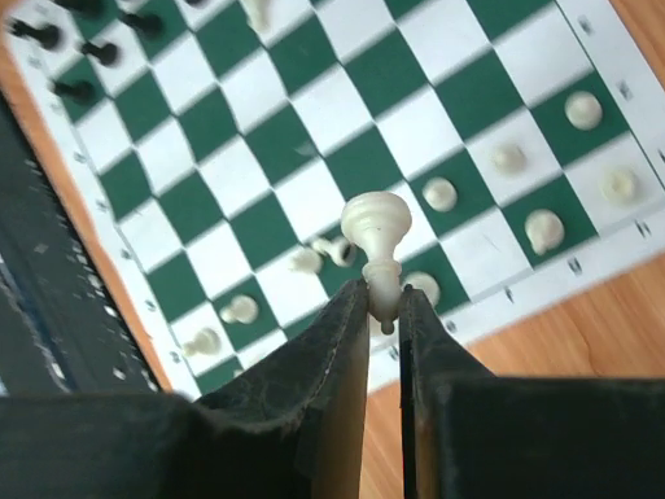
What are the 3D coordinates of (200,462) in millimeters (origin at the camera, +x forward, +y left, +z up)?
(44, 10, -16)

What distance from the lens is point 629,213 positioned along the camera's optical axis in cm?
25.4

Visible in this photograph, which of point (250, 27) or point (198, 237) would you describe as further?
point (198, 237)

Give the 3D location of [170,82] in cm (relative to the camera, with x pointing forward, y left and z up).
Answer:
(35.7, 9.9, 10.4)

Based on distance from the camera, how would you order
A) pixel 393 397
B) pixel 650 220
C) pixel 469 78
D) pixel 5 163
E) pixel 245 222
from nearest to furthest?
1. pixel 650 220
2. pixel 469 78
3. pixel 393 397
4. pixel 245 222
5. pixel 5 163

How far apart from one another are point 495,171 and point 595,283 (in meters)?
0.076

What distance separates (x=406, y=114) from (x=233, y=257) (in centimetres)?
13.7

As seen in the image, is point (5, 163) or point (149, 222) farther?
point (5, 163)

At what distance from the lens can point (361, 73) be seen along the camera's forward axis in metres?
0.304

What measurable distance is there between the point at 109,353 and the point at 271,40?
0.774 ft

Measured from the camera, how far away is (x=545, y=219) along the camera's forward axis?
267mm

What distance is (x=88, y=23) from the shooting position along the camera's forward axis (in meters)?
0.378

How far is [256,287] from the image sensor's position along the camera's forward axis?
13.63 inches

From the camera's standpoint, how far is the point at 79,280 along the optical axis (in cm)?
40.7

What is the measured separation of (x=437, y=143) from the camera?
0.290m

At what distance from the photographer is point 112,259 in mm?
390

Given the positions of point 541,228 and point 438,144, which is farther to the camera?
point 438,144

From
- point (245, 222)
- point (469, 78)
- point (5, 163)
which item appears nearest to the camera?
point (469, 78)

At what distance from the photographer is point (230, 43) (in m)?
0.336

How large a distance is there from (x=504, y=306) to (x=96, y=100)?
0.292m

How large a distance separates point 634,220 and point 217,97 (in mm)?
246

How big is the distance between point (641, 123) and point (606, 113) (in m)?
0.017

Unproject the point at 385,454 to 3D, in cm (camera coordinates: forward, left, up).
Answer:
(32.4, -3.2, -11.8)
